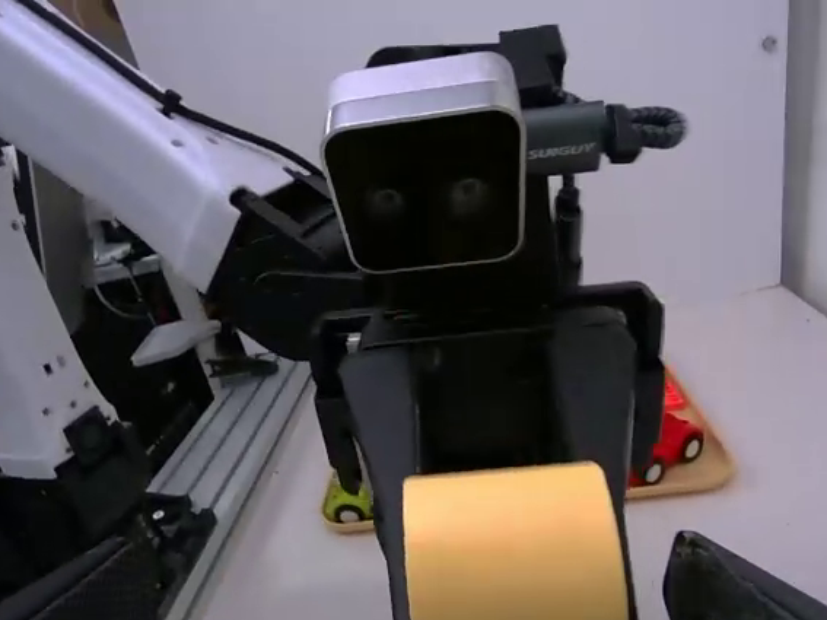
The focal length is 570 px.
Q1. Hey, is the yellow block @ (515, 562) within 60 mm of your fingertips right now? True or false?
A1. True

